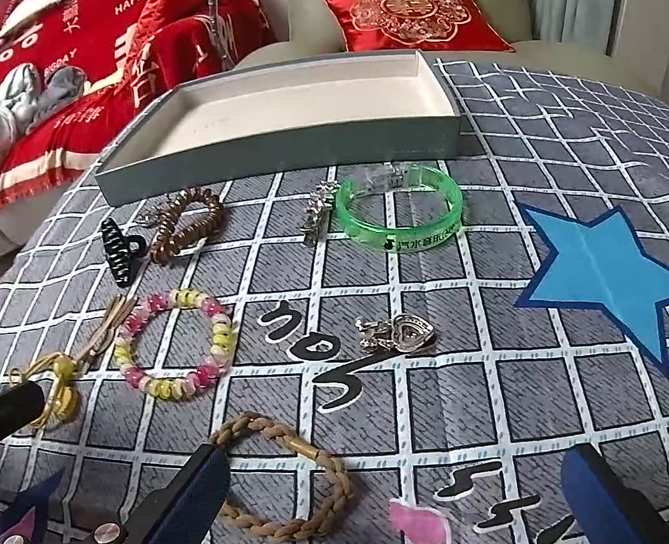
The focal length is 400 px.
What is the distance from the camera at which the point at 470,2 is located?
0.885 m

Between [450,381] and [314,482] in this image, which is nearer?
[314,482]

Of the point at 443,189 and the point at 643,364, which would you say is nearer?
the point at 643,364

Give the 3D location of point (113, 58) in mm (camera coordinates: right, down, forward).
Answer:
(-900, -876, 1221)

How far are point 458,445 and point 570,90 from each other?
0.467m

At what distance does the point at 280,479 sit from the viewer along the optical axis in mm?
134

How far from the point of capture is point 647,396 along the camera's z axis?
13.0cm

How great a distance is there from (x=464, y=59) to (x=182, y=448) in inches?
34.90

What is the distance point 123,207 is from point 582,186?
36.2 cm

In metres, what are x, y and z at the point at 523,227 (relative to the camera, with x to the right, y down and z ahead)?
(0.111, -0.030, 0.215)

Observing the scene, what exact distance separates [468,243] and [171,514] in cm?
19.1

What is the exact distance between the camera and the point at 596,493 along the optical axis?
6.6cm

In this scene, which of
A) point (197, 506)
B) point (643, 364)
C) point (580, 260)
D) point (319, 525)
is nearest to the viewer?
point (197, 506)

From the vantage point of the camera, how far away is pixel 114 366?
0.184 meters

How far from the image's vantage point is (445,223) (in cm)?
20.8

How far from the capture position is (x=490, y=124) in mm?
316

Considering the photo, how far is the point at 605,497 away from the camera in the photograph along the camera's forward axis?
0.062 metres

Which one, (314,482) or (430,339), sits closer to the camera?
(314,482)

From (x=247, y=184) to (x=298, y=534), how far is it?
0.235 meters

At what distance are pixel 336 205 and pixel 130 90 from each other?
91.4cm

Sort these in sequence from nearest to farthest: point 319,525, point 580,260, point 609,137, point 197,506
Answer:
point 197,506 → point 319,525 → point 580,260 → point 609,137

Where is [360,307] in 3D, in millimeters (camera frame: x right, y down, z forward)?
(12, 17, 188)

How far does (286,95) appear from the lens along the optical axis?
1.340ft
